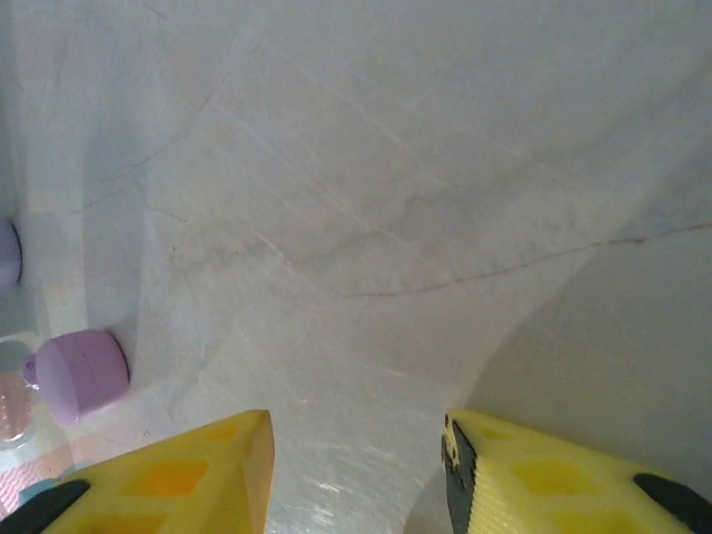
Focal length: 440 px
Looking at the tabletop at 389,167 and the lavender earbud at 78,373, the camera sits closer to the tabletop.
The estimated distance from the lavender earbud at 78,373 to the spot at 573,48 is 20.7 cm.
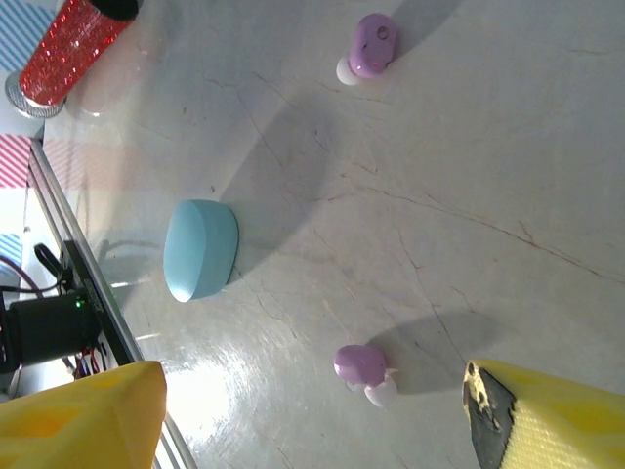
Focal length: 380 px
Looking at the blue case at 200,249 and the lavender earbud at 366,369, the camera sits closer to the lavender earbud.
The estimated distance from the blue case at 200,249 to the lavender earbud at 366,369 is 10.5 cm.
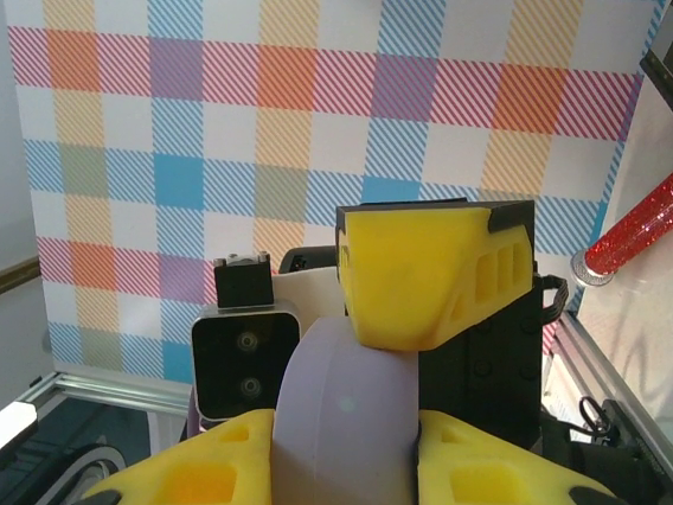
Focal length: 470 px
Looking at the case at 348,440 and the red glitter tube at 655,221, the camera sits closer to the case.
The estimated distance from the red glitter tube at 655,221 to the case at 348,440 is 48.5 cm.
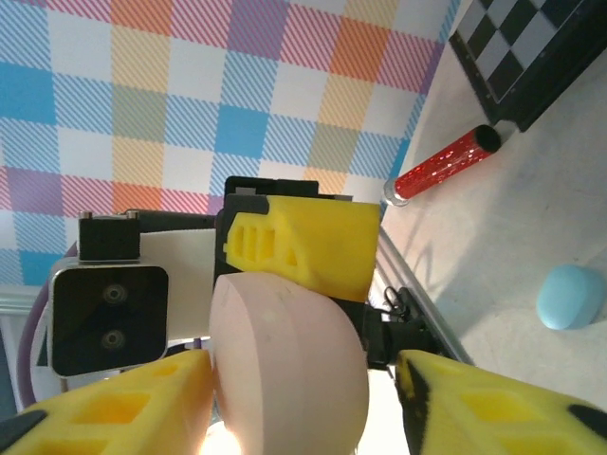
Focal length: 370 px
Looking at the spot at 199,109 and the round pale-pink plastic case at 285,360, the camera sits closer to the round pale-pink plastic case at 285,360.
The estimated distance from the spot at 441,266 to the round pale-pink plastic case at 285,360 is 50.6 cm.
